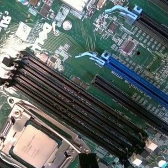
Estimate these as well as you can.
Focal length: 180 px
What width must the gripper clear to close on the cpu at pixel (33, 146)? The cpu at pixel (33, 146): about 37 mm.
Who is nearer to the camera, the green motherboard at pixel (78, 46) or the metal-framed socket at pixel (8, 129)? The green motherboard is nearer.
